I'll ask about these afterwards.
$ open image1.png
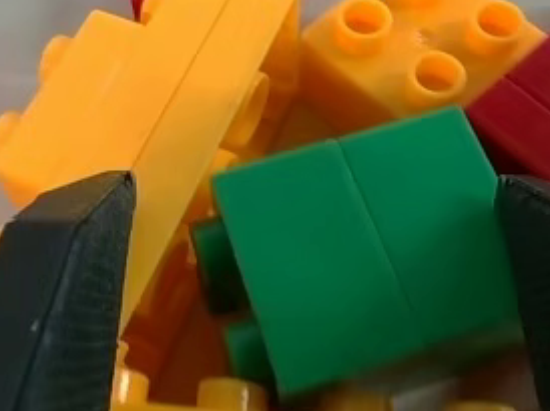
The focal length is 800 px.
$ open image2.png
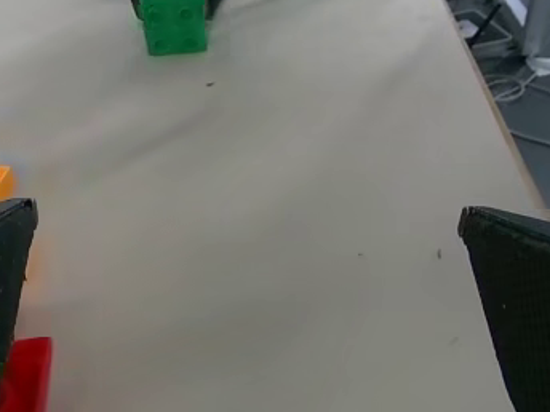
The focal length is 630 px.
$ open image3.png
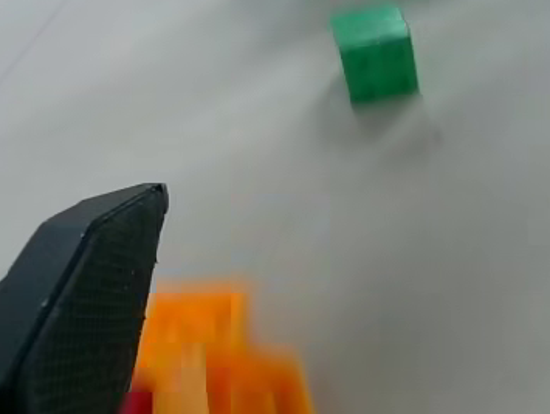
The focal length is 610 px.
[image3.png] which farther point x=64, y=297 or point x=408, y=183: point x=408, y=183
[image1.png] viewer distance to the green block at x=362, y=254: 101 millimeters
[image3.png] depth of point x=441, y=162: 242 millimeters
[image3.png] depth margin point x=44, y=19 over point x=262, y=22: 160 millimeters
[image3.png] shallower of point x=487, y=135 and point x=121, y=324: point x=121, y=324
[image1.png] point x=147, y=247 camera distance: 103 millimeters
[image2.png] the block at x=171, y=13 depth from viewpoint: 316 millimeters
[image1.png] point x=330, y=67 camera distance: 125 millimeters
